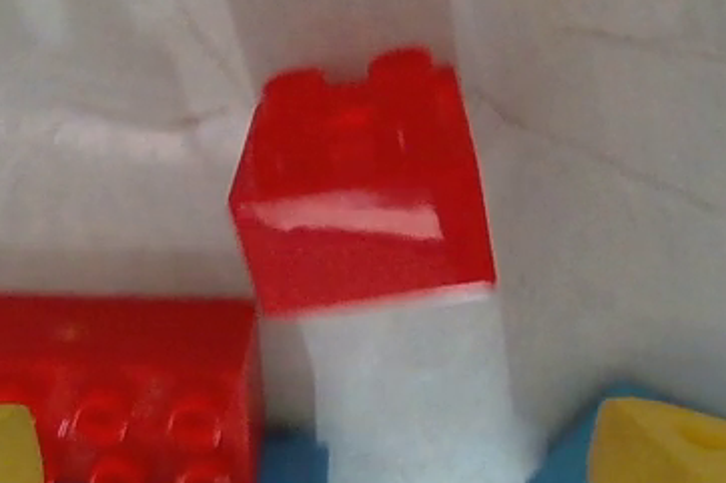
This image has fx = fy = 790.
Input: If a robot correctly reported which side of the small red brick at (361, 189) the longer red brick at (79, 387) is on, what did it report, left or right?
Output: left
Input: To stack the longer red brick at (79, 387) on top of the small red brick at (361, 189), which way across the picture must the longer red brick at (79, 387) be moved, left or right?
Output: right
